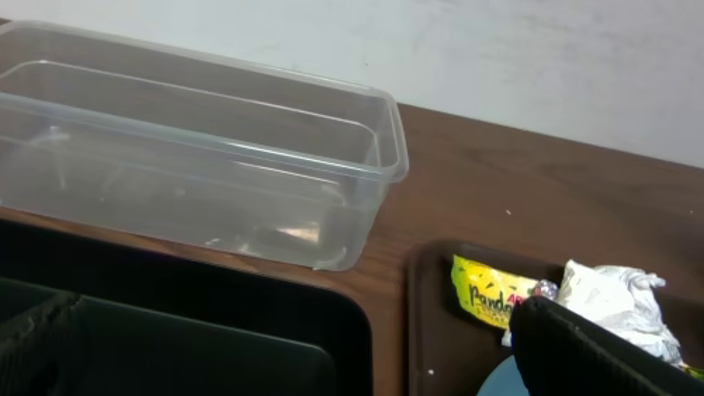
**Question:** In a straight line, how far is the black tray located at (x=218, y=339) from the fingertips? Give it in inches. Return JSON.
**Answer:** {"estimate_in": 7.6}

